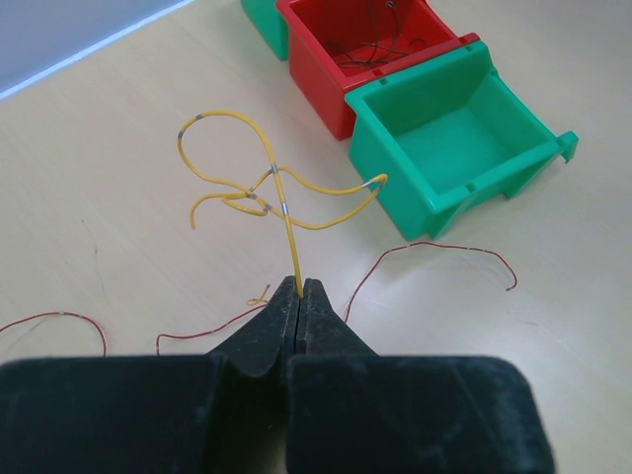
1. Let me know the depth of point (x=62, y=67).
As far as I can tell, point (x=62, y=67) is 395 mm from the camera.
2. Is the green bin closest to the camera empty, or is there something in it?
The closest green bin looks empty.
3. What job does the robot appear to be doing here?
It seems to be picking up loose wires and sorting them into bins.
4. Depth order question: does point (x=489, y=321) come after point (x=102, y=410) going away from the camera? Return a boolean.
True
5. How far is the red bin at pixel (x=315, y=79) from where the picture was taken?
The red bin at pixel (x=315, y=79) sits 350 mm from the camera.
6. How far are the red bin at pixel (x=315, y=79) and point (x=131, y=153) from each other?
The real-world distance between the red bin at pixel (x=315, y=79) and point (x=131, y=153) is approximately 184 mm.
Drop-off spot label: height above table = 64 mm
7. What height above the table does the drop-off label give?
64 mm
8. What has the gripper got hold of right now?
a yellow cable
